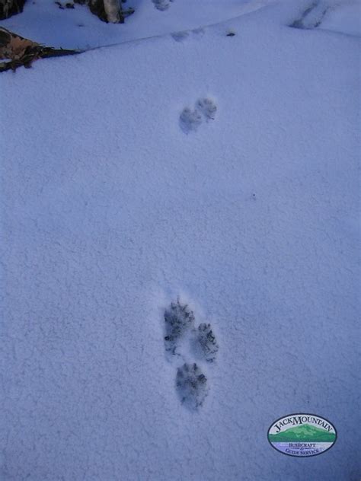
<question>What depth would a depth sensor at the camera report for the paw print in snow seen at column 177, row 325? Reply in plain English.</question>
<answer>From the lens, the paw print in snow seen at column 177, row 325 is about 748 millimeters away.</answer>
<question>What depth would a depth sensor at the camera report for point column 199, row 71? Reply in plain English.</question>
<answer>From the lens, point column 199, row 71 is about 969 millimeters away.</answer>
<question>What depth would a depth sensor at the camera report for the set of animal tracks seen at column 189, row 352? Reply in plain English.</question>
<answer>From the lens, the set of animal tracks seen at column 189, row 352 is about 734 millimeters away.</answer>
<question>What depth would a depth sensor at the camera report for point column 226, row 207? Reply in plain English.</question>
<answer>From the lens, point column 226, row 207 is about 832 millimeters away.</answer>
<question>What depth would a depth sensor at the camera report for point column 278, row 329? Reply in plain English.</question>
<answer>From the lens, point column 278, row 329 is about 742 millimeters away.</answer>
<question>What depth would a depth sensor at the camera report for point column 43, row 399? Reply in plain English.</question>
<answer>From the lens, point column 43, row 399 is about 696 millimeters away.</answer>
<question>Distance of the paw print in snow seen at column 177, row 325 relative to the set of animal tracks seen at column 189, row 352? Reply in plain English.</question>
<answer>The distance separating the set of animal tracks seen at column 189, row 352 and the paw print in snow seen at column 177, row 325 is roughly 38 millimeters.</answer>
